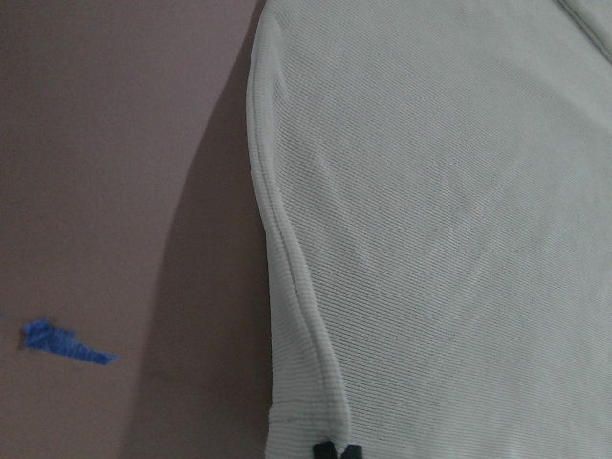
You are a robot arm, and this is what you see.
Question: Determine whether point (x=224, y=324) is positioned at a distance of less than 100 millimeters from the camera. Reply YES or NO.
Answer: NO.

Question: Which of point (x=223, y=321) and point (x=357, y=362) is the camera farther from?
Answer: Point (x=357, y=362).

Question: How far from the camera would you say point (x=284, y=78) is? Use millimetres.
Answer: About 241 millimeters.

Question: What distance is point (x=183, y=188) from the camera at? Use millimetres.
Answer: About 212 millimeters.

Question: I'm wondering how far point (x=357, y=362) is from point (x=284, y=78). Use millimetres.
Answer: About 163 millimeters.

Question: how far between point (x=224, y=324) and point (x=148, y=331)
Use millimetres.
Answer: About 35 millimeters.

